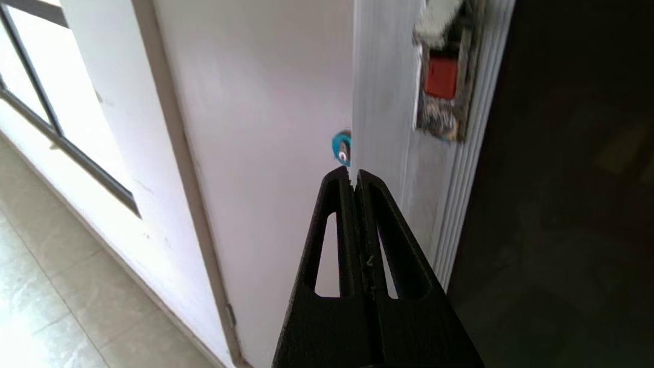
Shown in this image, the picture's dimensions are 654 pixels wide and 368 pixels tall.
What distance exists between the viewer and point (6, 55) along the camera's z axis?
6.694 ft

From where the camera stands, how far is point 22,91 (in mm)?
2191

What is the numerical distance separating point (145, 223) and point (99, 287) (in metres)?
0.801

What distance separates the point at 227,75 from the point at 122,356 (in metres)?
1.440

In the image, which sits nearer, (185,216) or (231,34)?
(231,34)

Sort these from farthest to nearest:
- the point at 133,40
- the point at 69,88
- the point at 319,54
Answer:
the point at 69,88 → the point at 133,40 → the point at 319,54

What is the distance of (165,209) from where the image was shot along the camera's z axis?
1101 millimetres

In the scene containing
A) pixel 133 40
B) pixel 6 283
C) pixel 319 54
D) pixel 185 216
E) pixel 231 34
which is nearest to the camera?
pixel 319 54

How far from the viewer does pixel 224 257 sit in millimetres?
1041

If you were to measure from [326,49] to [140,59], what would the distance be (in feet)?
1.613

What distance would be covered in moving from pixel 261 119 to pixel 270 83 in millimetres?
76

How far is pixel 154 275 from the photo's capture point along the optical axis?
5.195ft

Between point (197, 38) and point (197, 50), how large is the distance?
24 mm

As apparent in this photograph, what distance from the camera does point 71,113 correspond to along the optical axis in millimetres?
1635

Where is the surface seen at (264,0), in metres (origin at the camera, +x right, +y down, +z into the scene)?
(-0.080, -0.236, 0.506)

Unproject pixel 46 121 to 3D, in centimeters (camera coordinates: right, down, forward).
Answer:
(-149.8, -33.6, 205.8)

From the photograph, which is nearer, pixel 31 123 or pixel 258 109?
pixel 258 109

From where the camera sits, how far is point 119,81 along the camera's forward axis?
0.907 meters

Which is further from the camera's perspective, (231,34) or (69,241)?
(69,241)

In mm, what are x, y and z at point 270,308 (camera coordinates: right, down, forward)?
(-143, 313, 977)

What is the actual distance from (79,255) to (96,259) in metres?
0.107

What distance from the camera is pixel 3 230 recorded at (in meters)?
2.212

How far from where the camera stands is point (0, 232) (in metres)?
2.203
